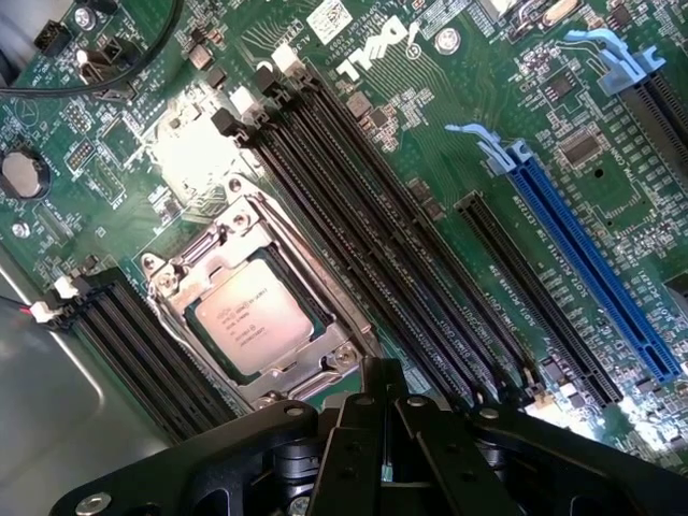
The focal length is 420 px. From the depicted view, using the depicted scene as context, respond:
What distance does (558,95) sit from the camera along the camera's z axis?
0.447 feet

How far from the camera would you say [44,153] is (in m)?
0.187

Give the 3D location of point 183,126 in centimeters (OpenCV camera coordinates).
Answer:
(-6.4, -5.5, 16.9)

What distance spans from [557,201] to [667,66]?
0.051 metres

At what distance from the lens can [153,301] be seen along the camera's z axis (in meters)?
0.188

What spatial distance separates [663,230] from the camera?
0.140 metres

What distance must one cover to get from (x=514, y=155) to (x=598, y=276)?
0.162ft

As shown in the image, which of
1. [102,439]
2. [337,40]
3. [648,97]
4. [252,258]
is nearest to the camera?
[648,97]

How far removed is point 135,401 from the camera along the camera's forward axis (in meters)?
0.211

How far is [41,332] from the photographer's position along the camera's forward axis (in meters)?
0.199

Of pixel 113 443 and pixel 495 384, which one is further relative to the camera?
pixel 113 443

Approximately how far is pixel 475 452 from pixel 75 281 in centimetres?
16.8

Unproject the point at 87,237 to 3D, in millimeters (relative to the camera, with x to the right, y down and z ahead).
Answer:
(-118, -12, 193)

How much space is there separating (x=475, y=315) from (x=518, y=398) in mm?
33

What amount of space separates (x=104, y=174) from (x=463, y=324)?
163mm

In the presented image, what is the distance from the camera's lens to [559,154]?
14.1cm

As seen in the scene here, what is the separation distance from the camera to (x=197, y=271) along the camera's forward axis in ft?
0.580

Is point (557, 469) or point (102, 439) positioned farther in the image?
point (102, 439)

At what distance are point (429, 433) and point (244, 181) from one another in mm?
117

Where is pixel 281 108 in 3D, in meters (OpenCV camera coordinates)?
(-0.023, -0.056, 0.154)

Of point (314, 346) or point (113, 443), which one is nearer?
point (314, 346)

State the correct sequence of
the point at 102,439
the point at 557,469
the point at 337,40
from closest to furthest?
the point at 557,469
the point at 337,40
the point at 102,439

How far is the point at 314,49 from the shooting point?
0.150 meters
